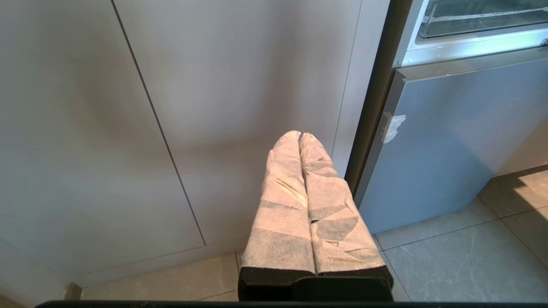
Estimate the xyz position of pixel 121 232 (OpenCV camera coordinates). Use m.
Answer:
(-0.479, 0.246, 0.883)

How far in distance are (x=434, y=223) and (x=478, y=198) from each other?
0.321 m

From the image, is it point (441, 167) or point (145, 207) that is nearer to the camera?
point (145, 207)

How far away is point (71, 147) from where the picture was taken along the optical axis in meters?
0.617

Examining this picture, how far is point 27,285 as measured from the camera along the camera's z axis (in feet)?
2.856

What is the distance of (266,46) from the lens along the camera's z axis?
0.572 meters

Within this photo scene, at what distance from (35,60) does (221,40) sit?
1.050 feet

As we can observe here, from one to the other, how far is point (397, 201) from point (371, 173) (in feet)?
0.943

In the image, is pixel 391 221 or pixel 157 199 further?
pixel 391 221

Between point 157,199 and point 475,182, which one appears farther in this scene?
point 475,182

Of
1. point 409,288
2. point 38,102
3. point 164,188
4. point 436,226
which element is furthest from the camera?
point 436,226

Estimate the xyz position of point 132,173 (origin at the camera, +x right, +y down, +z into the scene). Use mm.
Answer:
(-360, 47, 715)

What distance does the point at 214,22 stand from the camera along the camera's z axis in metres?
0.512

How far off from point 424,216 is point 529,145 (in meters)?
0.545

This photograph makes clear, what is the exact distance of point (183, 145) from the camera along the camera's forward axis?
69.4cm

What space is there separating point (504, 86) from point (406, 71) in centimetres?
31.8

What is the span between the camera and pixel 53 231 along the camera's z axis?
0.800 m

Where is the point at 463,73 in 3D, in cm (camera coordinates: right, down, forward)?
(46.0, -19.5, 67.1)

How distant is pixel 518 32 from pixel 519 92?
0.165 meters

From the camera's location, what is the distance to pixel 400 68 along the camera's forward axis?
68.1 centimetres

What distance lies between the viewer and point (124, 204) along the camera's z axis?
79.3cm

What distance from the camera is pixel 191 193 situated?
2.730 ft

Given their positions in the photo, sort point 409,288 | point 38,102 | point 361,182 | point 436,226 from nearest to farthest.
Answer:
point 38,102
point 361,182
point 409,288
point 436,226
